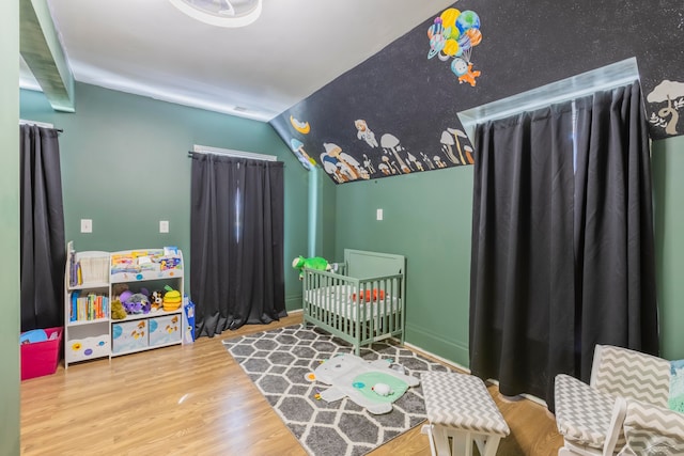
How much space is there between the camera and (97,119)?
109 inches

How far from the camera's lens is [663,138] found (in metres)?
1.62

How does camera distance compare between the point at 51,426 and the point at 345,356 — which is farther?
the point at 345,356

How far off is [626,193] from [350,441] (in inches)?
79.8

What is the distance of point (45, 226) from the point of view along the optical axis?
2.51m

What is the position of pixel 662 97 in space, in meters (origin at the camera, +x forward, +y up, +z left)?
(1.49, 0.64, -1.56)

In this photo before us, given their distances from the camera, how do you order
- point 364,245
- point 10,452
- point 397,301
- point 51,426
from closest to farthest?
point 10,452, point 51,426, point 397,301, point 364,245

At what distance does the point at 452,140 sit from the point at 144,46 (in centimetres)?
229

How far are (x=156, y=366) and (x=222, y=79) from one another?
2434 millimetres

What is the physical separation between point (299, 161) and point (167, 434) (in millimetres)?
3020

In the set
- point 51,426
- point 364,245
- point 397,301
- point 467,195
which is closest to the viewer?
point 51,426

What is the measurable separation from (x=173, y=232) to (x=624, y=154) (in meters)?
3.64

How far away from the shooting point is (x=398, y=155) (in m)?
2.88

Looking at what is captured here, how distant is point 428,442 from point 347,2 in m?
2.41

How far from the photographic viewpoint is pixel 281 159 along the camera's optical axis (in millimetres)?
3795

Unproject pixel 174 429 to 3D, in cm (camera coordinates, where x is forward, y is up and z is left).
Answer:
(176, -116, 96)

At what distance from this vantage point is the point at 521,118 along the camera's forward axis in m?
2.07

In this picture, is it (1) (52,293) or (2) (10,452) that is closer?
(2) (10,452)

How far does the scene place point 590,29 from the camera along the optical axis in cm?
140

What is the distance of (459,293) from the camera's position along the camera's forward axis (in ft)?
8.45

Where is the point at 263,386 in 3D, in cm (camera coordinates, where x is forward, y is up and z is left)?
(220, -114, 57)

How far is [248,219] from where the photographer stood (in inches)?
136

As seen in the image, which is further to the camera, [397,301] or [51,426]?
[397,301]
